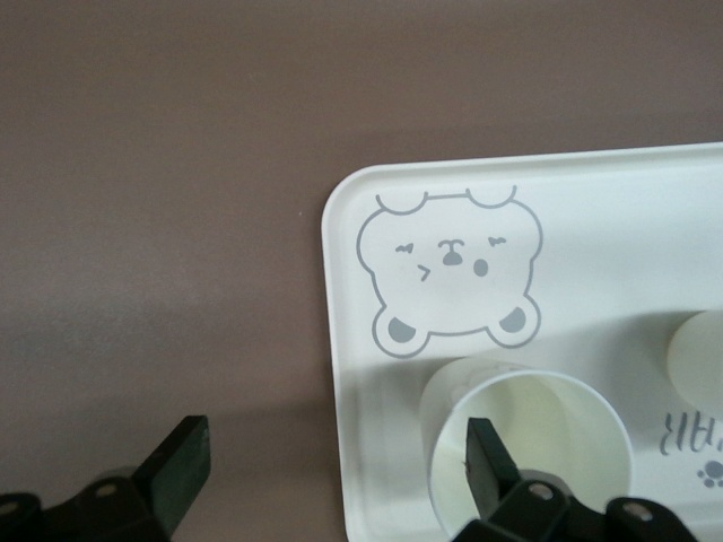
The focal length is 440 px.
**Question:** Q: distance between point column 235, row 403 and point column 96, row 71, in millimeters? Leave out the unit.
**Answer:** 199

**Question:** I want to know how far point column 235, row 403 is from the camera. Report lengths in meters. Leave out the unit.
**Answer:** 0.240

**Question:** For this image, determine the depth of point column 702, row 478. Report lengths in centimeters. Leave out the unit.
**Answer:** 24.6

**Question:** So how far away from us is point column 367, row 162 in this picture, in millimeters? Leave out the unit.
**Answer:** 245

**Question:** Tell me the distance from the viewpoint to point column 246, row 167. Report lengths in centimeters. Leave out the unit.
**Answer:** 24.2

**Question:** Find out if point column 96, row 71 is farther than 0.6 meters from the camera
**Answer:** No

